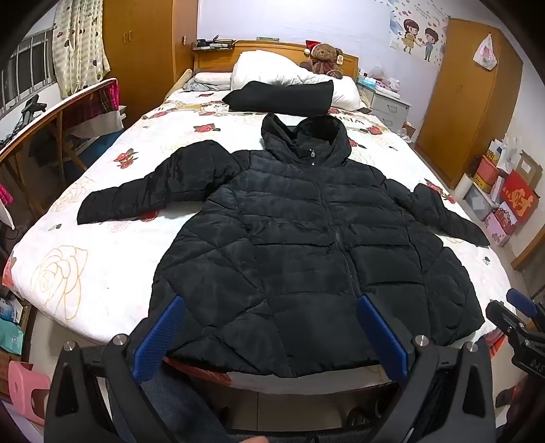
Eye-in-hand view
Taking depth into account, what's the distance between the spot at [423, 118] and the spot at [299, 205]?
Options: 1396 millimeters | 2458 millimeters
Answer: 2458 millimeters
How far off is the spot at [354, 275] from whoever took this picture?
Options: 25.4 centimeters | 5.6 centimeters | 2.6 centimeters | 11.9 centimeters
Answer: 25.4 centimeters
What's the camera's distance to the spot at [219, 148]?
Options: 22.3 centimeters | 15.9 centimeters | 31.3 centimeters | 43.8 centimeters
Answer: 43.8 centimeters
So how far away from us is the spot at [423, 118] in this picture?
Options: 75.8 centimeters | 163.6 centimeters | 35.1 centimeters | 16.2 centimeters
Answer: 163.6 centimeters
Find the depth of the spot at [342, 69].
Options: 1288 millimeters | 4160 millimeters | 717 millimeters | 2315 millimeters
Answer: 1288 millimeters
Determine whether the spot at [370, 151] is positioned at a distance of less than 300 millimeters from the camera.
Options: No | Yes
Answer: No
